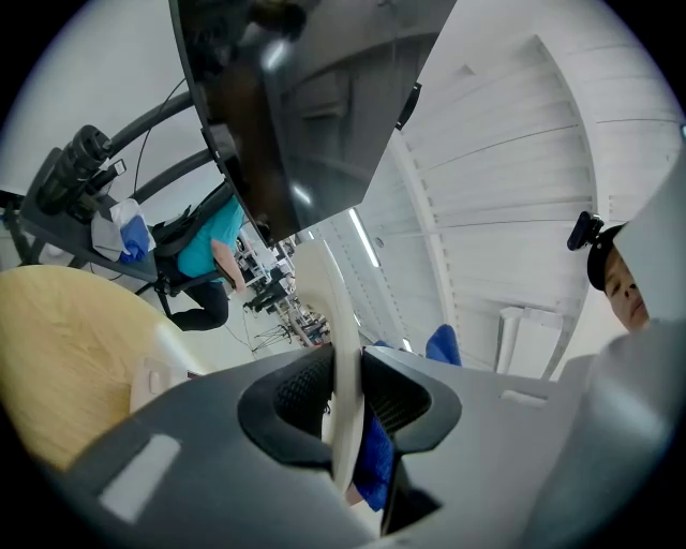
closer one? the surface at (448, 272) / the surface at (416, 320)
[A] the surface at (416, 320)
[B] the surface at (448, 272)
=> [B]
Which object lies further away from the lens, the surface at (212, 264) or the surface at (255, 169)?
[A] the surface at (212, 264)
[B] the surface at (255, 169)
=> [A]
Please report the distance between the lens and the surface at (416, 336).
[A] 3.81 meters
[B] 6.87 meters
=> [A]
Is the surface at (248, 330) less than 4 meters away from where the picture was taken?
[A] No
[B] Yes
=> [B]
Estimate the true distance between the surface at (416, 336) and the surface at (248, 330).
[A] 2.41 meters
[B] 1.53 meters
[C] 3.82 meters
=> [C]
